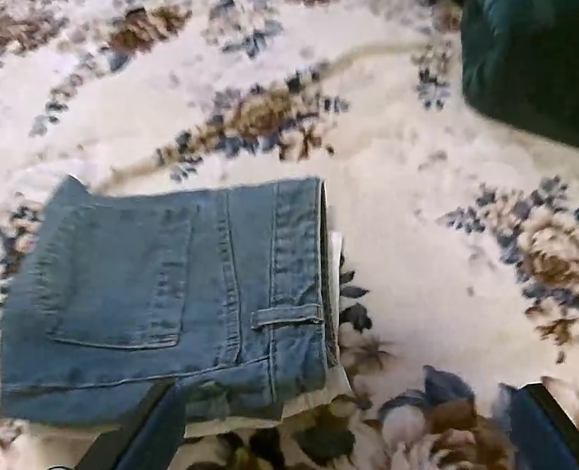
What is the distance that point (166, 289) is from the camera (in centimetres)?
32.2

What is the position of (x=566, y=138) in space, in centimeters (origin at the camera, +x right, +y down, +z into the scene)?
(35.7, -13.4, 47.7)

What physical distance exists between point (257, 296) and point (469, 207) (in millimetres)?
261

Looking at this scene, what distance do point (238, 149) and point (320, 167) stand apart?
3.90 inches

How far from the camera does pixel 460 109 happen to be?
1.718 feet

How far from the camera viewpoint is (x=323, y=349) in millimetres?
280

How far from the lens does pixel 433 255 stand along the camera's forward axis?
0.41 m

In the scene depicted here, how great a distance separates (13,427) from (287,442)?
0.872 ft

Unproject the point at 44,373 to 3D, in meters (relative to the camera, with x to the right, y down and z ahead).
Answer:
(-0.191, 0.100, 0.284)

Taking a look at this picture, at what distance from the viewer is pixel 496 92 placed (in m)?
0.49

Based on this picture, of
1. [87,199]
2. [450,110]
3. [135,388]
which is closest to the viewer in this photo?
[135,388]

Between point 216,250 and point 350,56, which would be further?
point 350,56

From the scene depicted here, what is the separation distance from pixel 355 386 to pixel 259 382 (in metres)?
0.11

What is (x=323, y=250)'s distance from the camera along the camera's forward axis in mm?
321

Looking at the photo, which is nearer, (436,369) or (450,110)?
(436,369)

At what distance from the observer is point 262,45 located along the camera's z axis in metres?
0.62

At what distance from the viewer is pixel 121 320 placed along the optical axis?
309 millimetres

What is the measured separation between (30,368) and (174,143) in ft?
1.03

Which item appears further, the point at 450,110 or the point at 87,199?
the point at 450,110

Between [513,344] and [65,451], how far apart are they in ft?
1.36

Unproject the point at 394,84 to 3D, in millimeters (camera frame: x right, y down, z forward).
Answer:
(136, -206, 552)

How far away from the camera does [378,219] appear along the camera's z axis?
43.3 centimetres

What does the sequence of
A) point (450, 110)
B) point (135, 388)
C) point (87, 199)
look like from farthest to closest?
point (450, 110), point (87, 199), point (135, 388)
